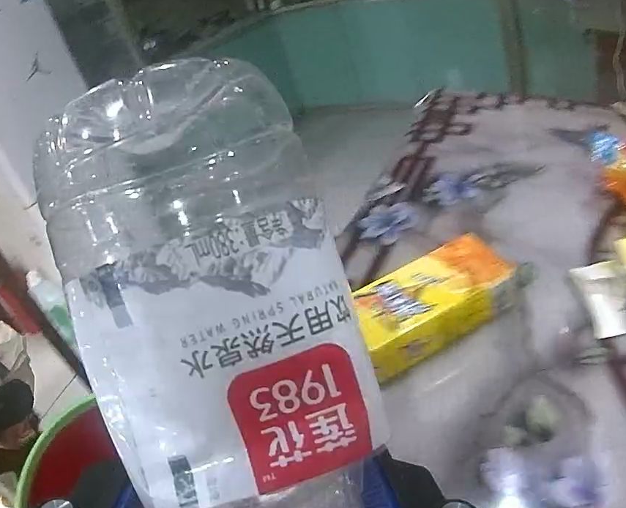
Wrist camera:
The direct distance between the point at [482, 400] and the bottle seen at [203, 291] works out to 24.1 cm.
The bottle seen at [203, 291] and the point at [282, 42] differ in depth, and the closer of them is the bottle seen at [203, 291].
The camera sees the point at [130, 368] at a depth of 7.8 cm.
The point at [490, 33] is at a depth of 211.7 cm.
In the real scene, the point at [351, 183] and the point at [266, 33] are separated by 117.6 cm, point to point.
